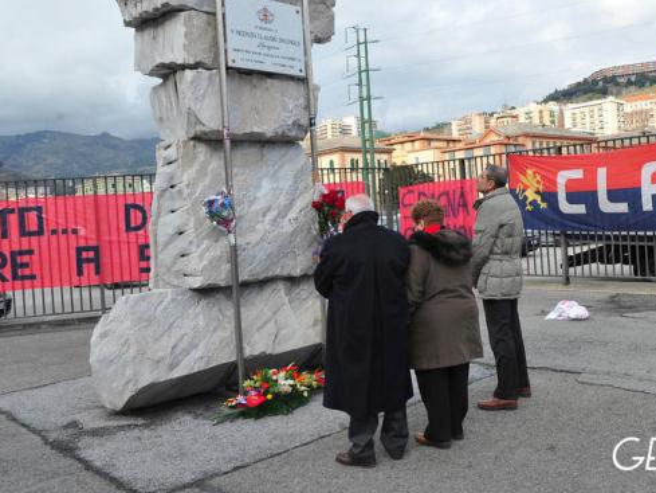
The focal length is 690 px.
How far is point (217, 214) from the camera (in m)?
5.551
